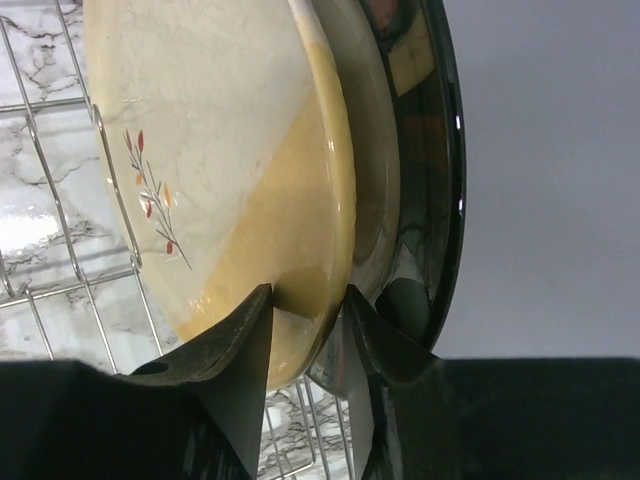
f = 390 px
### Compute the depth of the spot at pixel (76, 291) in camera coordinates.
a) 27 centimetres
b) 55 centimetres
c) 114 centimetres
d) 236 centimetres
a

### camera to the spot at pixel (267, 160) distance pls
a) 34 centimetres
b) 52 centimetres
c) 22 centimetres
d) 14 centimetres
d

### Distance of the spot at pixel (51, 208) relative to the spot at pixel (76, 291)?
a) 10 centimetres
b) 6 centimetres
b

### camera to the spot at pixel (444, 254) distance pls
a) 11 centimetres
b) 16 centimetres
a

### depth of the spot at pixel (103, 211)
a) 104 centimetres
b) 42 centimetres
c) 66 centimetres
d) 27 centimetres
d

